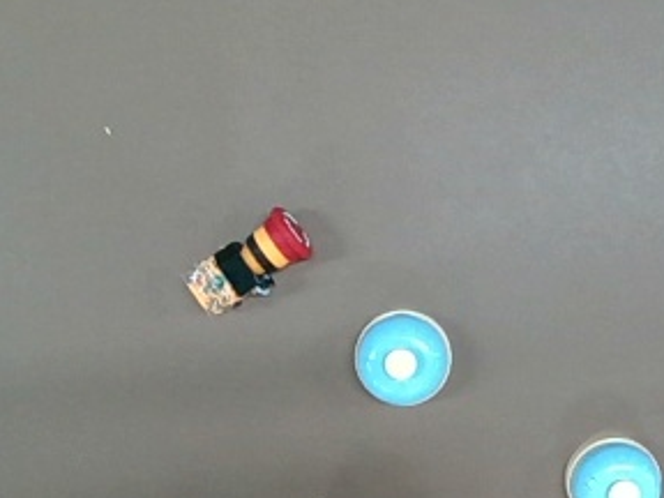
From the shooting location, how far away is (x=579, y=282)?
1.907 feet

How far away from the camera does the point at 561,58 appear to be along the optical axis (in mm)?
581

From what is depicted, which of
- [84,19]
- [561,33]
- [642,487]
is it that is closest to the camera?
[642,487]

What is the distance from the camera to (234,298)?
22.98 inches

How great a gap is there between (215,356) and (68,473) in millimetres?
130

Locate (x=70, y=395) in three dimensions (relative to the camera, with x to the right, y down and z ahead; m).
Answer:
(-0.173, 0.100, 0.627)

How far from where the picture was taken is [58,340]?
0.627 metres

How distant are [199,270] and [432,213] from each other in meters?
0.154

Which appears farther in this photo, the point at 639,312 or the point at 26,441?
the point at 26,441

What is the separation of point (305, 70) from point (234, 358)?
195mm

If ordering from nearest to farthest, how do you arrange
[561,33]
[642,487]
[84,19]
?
[642,487] < [561,33] < [84,19]

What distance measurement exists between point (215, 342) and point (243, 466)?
87 mm

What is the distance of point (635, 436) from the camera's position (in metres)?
0.577

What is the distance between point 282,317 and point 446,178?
0.142m

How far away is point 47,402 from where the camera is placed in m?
0.629

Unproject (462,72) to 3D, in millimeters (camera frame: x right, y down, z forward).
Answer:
(86, -114, 590)

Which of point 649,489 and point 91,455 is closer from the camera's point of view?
point 649,489

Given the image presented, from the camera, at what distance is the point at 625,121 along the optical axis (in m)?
0.576

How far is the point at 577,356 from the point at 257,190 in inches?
9.43

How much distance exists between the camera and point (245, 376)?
0.612 m

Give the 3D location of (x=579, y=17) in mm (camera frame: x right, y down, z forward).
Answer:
(161, -150, 579)

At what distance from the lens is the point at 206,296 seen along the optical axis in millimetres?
586

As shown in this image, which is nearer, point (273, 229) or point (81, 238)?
point (273, 229)
